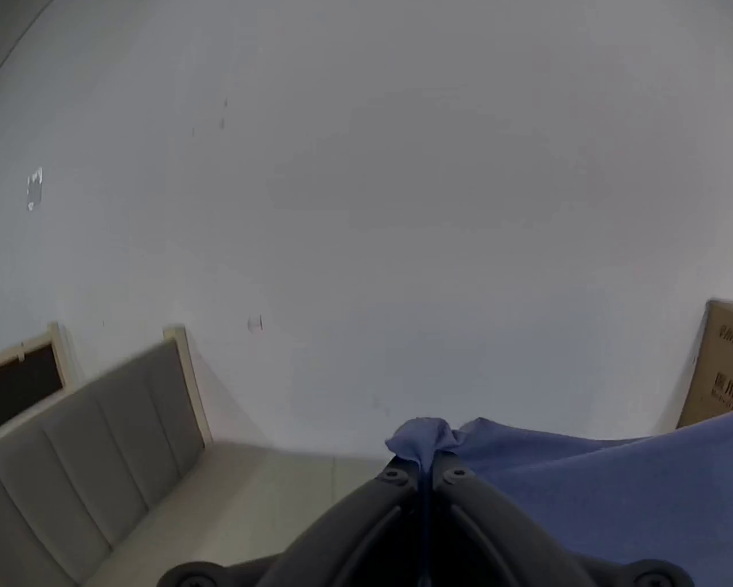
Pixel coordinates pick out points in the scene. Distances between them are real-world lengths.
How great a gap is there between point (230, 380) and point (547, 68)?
1171 mm

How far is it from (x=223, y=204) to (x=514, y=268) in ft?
2.42

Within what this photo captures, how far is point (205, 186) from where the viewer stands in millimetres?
802

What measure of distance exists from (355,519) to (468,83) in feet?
2.64

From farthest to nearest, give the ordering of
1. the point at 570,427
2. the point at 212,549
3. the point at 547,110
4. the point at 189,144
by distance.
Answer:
the point at 189,144 > the point at 570,427 > the point at 547,110 > the point at 212,549

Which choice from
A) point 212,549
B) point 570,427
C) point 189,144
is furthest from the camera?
point 189,144

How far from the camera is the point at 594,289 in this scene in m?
0.64

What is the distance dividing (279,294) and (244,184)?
29.6cm

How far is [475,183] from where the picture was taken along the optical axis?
66.3cm

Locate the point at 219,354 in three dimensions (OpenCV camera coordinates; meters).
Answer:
(-0.433, 0.167, 0.886)

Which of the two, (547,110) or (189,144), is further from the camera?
(189,144)

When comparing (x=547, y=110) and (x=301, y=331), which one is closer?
(x=547, y=110)

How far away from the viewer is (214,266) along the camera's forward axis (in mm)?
836

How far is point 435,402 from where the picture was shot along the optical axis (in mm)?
772

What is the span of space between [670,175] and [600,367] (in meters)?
0.54

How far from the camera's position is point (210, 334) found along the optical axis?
0.88 m

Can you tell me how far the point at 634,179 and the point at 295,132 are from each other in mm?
821

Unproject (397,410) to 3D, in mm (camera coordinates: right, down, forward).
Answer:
(75, 300, 797)

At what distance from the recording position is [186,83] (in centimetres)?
76.7

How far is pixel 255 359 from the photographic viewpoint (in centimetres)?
85.9

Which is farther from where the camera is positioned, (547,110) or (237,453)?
(237,453)

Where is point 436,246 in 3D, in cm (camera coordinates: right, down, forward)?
(15.3, -10.6, 70.5)

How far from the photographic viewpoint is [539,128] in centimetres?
60.6
